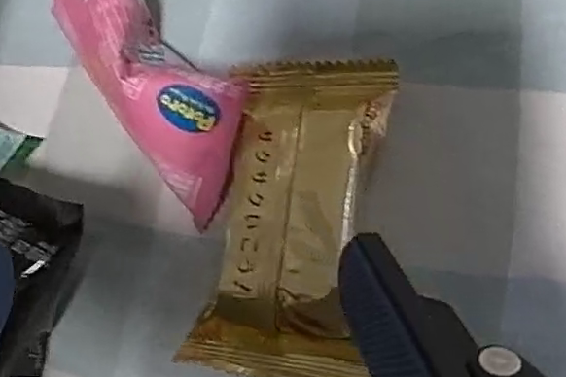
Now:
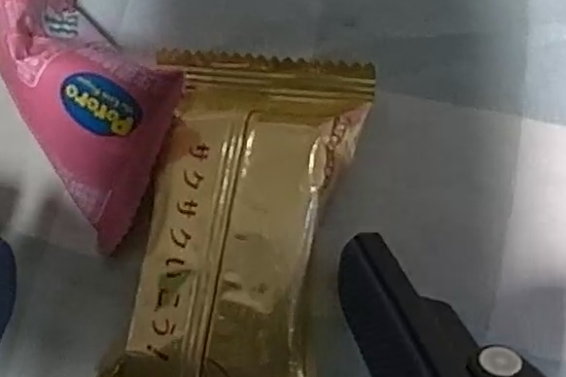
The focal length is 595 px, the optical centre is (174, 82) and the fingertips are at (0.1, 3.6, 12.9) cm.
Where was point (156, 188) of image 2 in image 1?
[235, 167]
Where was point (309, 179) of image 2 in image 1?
[350, 149]
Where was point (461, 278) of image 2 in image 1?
[479, 223]
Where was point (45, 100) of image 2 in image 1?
[145, 109]
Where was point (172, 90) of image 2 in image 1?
[242, 94]
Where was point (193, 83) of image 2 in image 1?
[257, 88]
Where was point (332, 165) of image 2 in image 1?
[368, 138]
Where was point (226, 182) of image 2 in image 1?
[287, 157]
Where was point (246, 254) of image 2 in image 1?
[306, 208]
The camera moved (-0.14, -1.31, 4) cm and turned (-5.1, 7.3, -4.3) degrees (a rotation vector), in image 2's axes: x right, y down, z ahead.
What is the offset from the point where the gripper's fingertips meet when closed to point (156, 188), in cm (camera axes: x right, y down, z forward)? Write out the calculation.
Match in image 1: (235, 167)
Lens distortion: small
Corrected for the turn = (235, 167) rotated by (5.1, -7.3, 4.3) degrees = (154, 115)
Shift in y = 115 - 188 = -73 px
Pixels from centre = 115 - 82 = 33 px
Depth = (focal length * move down - pixels from centre * move ahead) / shift = (595 * (-1.31) - 33 * 4) / (-73) = (-779.45 - 132) / (-73) = -911.45 / (-73) = 12.5 cm
Right of the camera = (x - centre x) * depth / focal length = (156 - 174) * 12.5 / 595 = -0.4 cm
Down from the camera = (y - centre y) * depth / focal length = (188 - 82) * 12.5 / 595 = 2.2 cm
Offset = (right, down, depth) - fingertips = (-0.4, 2.2, 12.5) - (0.1, 3.6, 12.9) = (-0.5, -1.4, -0.4) cm
Between the fingers? maybe
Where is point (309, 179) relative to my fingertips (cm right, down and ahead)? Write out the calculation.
Match in image 1: (350, 149)
Lens distortion: small
Corrected for the turn = (350, 149) rotated by (5.1, -7.3, 4.3) degrees = (266, 104)
Shift in y = 104 - 179 = -75 px
Pixels from centre = 104 - 82 = 22 px
Depth = (focal length * move down - pixels from centre * move ahead) / shift = (595 * (-1.31) - 22 * 4) / (-75) = (-779.45 - 88) / (-75) = -867.45 / (-75) = 11.6 cm
Right of the camera = (x - centre x) * depth / focal length = (309 - 174) * 11.6 / 595 = 2.6 cm
Down from the camera = (y - centre y) * depth / focal length = (179 - 82) * 11.6 / 595 = 1.9 cm
Offset = (right, down, depth) - fingertips = (2.6, 1.9, 11.6) - (0.1, 3.6, 12.9) = (2.5, -1.7, -1.3) cm
Between the fingers? no
